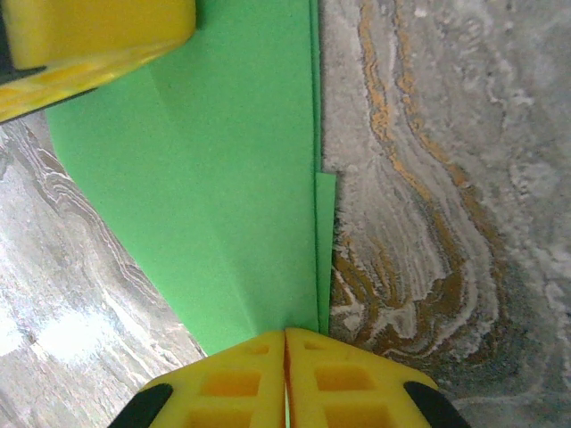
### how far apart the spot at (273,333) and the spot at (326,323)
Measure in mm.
14 mm

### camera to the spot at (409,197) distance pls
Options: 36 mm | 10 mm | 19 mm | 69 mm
69 mm

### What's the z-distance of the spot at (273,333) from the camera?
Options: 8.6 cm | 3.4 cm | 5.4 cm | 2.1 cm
8.6 cm

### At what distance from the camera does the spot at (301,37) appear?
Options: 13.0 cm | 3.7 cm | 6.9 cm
6.9 cm

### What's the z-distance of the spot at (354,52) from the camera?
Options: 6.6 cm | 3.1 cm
6.6 cm

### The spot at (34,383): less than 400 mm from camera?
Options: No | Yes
Yes

